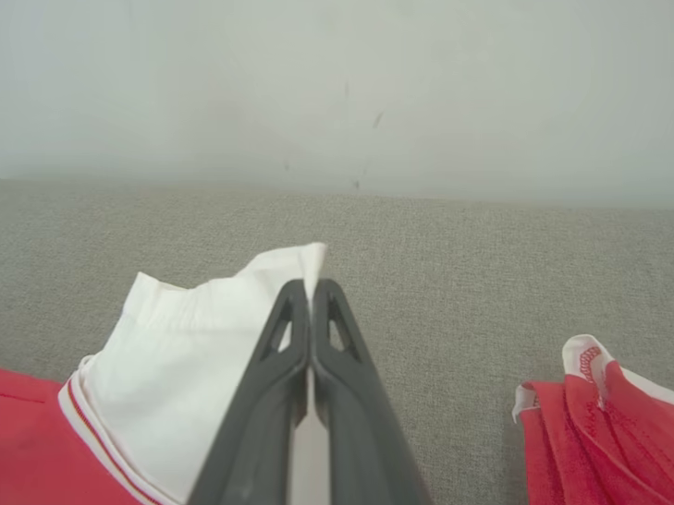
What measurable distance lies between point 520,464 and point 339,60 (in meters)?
0.390

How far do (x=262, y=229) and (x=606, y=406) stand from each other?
26.5cm

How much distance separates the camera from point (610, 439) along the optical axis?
17.7cm

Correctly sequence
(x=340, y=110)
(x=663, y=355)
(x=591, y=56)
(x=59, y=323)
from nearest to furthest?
(x=663, y=355)
(x=59, y=323)
(x=591, y=56)
(x=340, y=110)

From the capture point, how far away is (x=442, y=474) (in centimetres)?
22.5

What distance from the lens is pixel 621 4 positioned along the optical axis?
0.372 metres

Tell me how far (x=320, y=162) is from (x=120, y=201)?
0.236 metres

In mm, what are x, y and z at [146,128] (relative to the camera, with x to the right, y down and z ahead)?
(-245, -160, 574)

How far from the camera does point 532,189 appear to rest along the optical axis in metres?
0.521

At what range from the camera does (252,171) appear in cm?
58.7

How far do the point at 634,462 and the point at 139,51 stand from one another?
1.824 feet

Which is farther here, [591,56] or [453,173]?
[453,173]

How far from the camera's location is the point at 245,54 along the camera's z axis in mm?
474

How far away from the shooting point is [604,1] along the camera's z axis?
373 millimetres

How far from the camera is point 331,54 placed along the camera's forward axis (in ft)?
1.490

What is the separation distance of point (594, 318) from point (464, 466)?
0.127 m

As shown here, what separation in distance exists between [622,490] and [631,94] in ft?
1.276

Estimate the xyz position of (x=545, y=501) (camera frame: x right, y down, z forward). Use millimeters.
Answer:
(78, 93, 171)

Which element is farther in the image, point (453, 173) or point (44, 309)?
point (453, 173)

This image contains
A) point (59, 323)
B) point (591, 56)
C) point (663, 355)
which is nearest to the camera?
point (663, 355)

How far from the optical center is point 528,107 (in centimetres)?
45.3

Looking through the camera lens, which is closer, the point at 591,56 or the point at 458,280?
the point at 458,280

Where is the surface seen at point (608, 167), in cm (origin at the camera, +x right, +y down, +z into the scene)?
(28.7, -9.0, 48.1)
